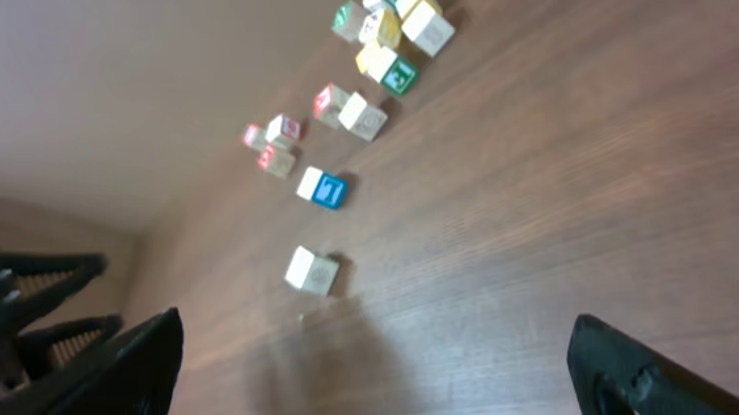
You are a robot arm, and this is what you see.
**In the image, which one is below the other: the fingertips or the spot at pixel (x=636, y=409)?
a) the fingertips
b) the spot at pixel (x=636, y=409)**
b) the spot at pixel (x=636, y=409)

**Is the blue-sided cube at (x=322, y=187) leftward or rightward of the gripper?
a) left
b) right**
a) left

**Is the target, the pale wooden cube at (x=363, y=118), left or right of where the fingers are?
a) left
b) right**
a) left

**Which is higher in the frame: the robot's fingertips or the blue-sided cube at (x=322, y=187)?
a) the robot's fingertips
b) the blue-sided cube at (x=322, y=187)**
b) the blue-sided cube at (x=322, y=187)

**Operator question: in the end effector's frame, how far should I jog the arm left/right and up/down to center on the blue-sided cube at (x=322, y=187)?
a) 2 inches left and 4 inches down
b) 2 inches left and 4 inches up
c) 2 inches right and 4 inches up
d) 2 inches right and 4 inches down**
a) 2 inches left and 4 inches down

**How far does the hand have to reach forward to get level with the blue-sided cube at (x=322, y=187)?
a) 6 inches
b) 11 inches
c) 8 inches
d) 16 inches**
b) 11 inches

